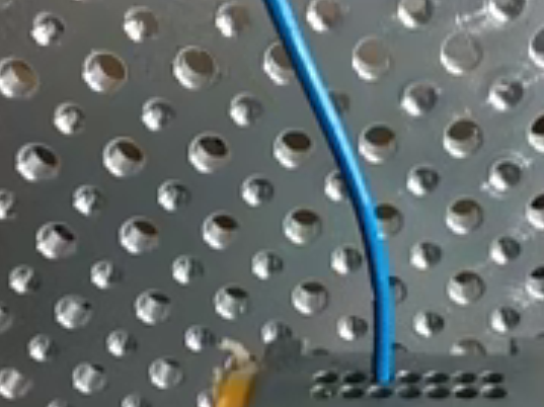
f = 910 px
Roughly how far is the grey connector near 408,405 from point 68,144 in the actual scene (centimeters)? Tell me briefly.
About 13.3 cm.

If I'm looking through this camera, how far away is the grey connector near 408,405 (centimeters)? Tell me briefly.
I'd estimate 11.2 cm.

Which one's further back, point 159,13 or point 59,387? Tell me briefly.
I'd go with point 59,387.

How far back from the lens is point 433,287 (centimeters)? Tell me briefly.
I'd say 23.0 cm.

